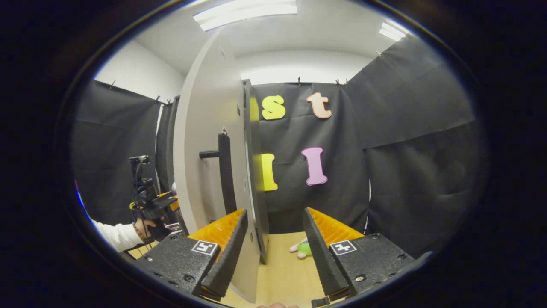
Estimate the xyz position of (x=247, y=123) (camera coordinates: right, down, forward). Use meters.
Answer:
(-0.101, -0.139, 0.478)

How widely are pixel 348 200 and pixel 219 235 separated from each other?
1062 mm

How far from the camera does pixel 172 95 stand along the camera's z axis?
1.298m

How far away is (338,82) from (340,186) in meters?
1.052

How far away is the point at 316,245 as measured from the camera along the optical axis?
8.3 cm

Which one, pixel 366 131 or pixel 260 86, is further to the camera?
pixel 260 86

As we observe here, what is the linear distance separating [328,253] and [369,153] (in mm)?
1025

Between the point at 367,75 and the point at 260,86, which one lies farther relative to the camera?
the point at 260,86

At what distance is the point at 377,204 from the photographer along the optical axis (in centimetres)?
74.1

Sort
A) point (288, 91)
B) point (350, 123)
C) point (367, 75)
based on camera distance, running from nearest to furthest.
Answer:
point (367, 75) < point (350, 123) < point (288, 91)

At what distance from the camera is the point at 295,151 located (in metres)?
1.024

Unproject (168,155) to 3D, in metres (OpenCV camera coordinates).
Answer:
(-0.475, -0.009, 0.474)

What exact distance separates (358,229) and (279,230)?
2.289 feet

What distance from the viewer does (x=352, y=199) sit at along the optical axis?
2.934 ft

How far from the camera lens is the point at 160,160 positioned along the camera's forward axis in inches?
37.82

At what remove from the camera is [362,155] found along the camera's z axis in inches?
35.61

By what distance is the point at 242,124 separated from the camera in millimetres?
448

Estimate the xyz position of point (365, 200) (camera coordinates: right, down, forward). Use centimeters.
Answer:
(72.3, 39.3, 86.9)

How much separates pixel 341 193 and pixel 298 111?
32.09 inches

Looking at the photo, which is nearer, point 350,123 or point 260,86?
point 350,123

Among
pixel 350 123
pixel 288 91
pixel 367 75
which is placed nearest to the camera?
pixel 367 75

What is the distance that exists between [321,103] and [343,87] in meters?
0.329

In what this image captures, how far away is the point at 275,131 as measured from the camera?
1.073m
